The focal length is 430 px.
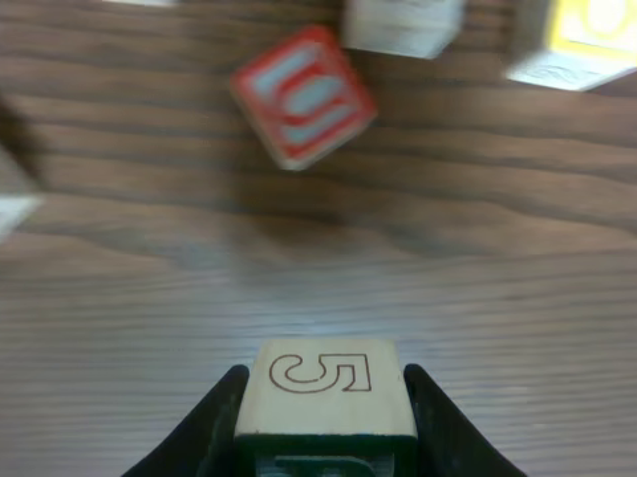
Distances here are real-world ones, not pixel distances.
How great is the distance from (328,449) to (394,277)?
9.4 cm

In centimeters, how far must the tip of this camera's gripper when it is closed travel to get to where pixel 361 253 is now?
7.1

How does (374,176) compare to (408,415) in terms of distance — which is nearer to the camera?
(408,415)

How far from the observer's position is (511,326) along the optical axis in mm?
163

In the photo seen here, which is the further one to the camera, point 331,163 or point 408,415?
point 331,163

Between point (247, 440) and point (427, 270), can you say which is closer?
point (247, 440)

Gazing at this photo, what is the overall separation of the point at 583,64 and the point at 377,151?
2.70 inches

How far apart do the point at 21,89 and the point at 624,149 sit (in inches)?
8.57

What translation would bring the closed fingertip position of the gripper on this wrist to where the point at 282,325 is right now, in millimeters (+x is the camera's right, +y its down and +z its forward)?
(-12, -2, 64)

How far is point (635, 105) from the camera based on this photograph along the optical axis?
0.158 metres

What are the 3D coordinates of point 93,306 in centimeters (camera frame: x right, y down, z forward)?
(-8.2, 2.5, 15.6)

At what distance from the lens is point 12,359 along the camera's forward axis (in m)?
0.156

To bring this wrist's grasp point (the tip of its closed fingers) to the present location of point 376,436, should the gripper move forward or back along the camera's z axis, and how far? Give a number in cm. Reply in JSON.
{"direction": "back", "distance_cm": 2.5}

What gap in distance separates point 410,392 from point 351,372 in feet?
0.039

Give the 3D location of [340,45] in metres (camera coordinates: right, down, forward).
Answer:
(0.008, -0.068, 0.151)

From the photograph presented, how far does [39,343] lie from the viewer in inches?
6.14

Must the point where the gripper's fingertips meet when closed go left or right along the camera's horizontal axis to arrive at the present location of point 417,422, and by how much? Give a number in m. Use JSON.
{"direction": "right", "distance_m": 0.017}

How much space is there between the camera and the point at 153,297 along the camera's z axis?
0.156m

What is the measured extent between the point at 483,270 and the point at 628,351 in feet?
0.221

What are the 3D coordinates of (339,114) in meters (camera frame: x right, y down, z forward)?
(0.006, -0.036, 0.124)

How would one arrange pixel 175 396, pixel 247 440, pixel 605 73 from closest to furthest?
pixel 247 440
pixel 605 73
pixel 175 396

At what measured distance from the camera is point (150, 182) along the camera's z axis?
0.153 metres

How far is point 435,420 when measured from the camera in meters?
0.069

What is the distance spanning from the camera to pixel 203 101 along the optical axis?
0.151m

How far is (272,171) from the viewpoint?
0.154m

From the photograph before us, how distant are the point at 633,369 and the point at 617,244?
5.0cm

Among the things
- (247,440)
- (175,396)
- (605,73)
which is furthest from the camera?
(175,396)
